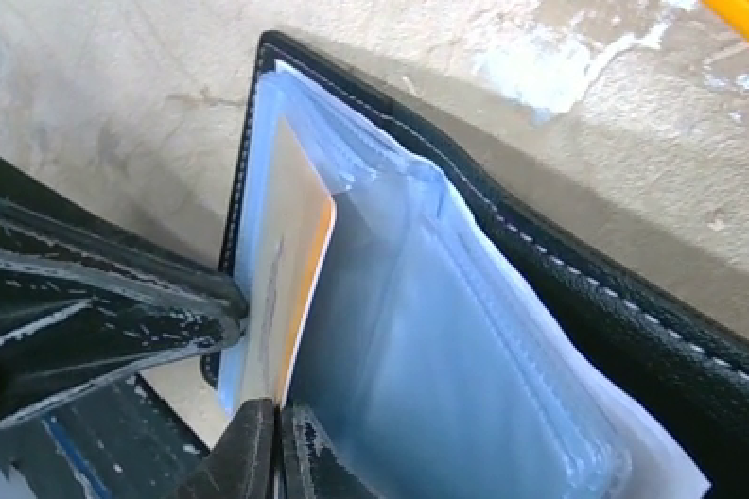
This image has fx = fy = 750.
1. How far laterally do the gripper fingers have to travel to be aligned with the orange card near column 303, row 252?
0.5 cm to the right
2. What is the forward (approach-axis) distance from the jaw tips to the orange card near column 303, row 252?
2.5 cm
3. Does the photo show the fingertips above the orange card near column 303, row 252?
no
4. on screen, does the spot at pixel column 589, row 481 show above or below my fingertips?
below
